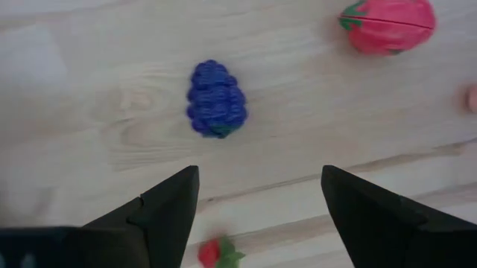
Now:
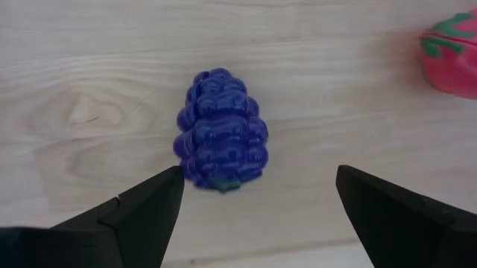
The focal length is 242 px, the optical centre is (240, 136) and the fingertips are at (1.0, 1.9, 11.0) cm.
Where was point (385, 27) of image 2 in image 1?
[320, 15]
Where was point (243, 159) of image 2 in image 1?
[228, 112]
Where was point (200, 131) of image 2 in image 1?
[201, 98]
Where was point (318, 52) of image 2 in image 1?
[276, 38]
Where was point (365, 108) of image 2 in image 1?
[317, 72]
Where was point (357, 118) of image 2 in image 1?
[312, 81]
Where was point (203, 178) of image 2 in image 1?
[205, 125]
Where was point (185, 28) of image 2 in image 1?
[185, 37]
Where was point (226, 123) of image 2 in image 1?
[215, 91]
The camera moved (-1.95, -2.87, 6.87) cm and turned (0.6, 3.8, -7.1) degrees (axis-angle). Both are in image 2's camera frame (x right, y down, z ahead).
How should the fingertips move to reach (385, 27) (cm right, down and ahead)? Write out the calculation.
Match in image 1: (320, 15)
Lens distortion: small
With the camera's turn undone = (320, 15) rotated by (-0.6, -3.8, 7.1) degrees = (316, 30)
Parallax in x = 316 − 385 = -69 px
Pixels from centre = 316 − 240 = 76 px
Depth = (focal length × move right − pixels from centre × move ahead) / parallax = (242 × (-1.95) − 76 × 6.87) / (-69) = (-471.9 − 522.12) / (-69) = -994.02 / (-69) = 14.4 cm
Right of the camera ≈ 8.8 cm
Down from the camera ≈ -6.6 cm
From the fingertips = (right, down, depth) − fingertips = (8.8, -6.6, 14.4) − (1.0, 1.9, 11.0) = (7.8, -8.5, 3.4) cm
Between the fingers? no
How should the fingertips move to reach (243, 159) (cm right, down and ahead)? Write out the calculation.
Match in image 1: (228, 112)
Lens distortion: small
With the camera's turn undone = (228, 112) rotated by (-0.6, -3.8, 7.1) degrees = (215, 112)
Parallax in y = 112 − 159 = -47 px
Pixels from centre = 112 − 136 = -24 px
Depth = (focal length × move down − pixels from centre × move ahead) / parallax = (242 × (-2.87) − (-24) × 6.87) / (-47) = (-694.54 − (-164.88)) / (-47) = -529.66 / (-47) = 11.3 cm
Right of the camera = (x − centre x) × depth / focal length = (243 − 240) × 11.3 / 242 = 0.1 cm
Down from the camera = (y − centre y) × depth / focal length = (159 − 136) × 11.3 / 242 = 1.1 cm
From the fingertips = (right, down, depth) − fingertips = (0.1, 1.1, 11.3) − (1.0, 1.9, 11.0) = (-0.9, -0.8, 0.3) cm
Between the fingers? maybe
